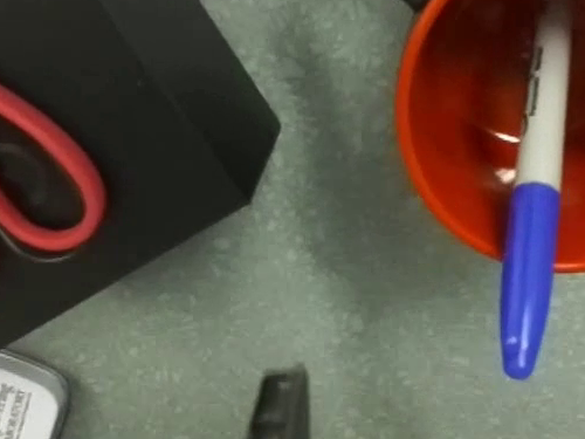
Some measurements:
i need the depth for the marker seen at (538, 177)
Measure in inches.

~8.6 inches.

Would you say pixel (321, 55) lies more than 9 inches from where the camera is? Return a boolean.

True

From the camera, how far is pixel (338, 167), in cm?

~30.7 centimeters.

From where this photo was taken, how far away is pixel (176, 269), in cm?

~33.1 centimeters.

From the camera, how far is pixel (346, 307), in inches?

~12.9 inches.

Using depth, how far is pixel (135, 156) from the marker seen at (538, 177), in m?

~0.105 meters.

